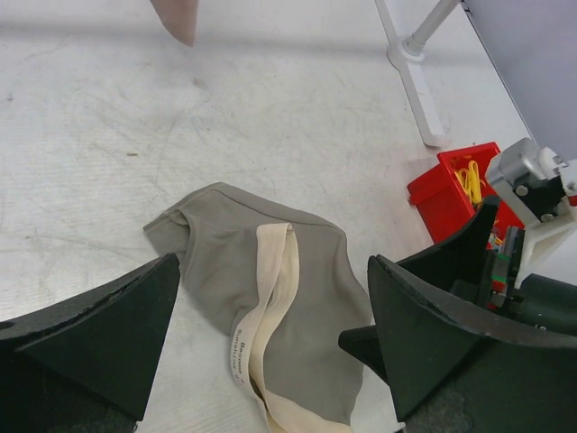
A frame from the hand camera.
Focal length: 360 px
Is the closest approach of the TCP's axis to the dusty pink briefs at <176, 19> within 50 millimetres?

no

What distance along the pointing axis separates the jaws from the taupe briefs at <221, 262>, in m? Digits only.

0.103

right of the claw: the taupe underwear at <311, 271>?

yes

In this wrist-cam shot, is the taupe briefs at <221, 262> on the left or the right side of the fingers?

left

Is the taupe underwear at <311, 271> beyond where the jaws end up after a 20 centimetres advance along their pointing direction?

no

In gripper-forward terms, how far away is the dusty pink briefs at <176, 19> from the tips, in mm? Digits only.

235

